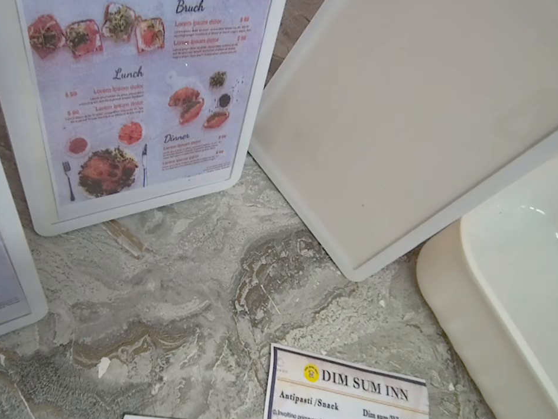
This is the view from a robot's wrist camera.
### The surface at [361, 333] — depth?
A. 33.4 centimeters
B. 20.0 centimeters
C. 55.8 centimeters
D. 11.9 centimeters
A

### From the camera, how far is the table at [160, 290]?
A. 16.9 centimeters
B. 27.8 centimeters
B

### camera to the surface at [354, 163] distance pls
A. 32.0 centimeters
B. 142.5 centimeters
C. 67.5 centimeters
A

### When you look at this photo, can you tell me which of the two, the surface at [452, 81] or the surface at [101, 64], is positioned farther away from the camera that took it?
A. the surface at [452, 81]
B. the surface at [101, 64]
A

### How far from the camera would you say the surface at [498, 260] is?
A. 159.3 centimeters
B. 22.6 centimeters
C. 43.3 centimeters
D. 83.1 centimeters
C

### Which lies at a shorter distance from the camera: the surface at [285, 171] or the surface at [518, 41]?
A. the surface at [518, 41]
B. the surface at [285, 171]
A

